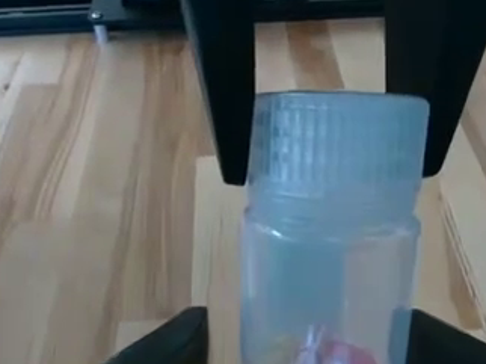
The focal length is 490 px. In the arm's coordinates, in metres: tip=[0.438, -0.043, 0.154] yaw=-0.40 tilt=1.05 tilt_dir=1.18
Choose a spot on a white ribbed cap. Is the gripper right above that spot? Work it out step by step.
White ribbed cap: at (335, 139)
Where the gripper would land: (312, 332)
Error right in the picture ≈ 0.003 m
Error up in the picture ≈ 0.013 m
Picture right, in the arm's axes = (cos(yaw), sin(yaw)) = (cos(-0.40), sin(-0.40)) = (0.921, -0.389)
Picture up, in the arm's axes = (-sin(yaw), cos(yaw)) = (0.389, 0.921)
Move = error right × picture right + error up × picture up = 0.003 × (0.921, -0.389) + 0.013 × (0.389, 0.921) = (0.008, 0.011) m
Goal = tip + move = (0.438, -0.043) + (0.008, 0.011) = (0.446, -0.032) m
Length of the move = √(0.008² + 0.011²) = 0.014 m
Lined up (within 0.02 m)? 0.014 < 0.02, so yes
